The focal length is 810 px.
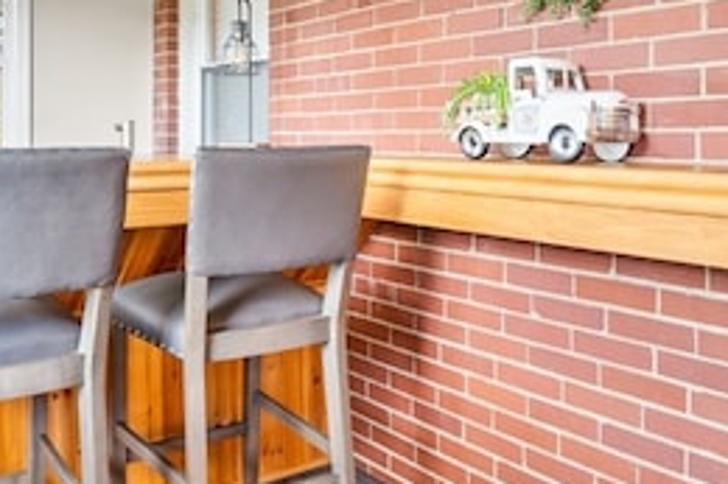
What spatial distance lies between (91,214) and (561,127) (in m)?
1.08

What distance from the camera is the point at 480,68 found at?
2294 millimetres

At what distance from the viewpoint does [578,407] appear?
2160mm

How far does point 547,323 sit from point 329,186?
0.74m

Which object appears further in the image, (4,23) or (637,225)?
(4,23)

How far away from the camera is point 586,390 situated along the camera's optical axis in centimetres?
214

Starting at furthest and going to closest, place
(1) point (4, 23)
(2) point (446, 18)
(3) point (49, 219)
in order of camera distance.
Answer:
(1) point (4, 23), (2) point (446, 18), (3) point (49, 219)

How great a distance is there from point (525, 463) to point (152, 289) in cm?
110

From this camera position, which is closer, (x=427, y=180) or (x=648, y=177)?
(x=648, y=177)

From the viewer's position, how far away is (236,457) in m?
2.70

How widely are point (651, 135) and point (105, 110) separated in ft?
9.45

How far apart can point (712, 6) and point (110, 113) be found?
3020 mm

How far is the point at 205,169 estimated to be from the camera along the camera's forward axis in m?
1.69

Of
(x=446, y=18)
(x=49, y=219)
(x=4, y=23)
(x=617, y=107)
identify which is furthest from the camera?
(x=4, y=23)

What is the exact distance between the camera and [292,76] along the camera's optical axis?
3.08 metres

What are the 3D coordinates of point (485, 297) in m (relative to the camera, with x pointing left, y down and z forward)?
(-0.33, 0.15, 2.38)

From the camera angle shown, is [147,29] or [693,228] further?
[147,29]

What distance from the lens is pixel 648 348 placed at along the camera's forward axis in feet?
6.52

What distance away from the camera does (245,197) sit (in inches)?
68.5

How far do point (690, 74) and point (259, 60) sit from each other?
6.65 ft

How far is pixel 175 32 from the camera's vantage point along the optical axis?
12.9 feet

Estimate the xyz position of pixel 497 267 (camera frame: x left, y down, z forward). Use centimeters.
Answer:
(-36, 6, 234)

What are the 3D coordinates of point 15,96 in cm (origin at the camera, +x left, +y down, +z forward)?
(168, -70, 371)
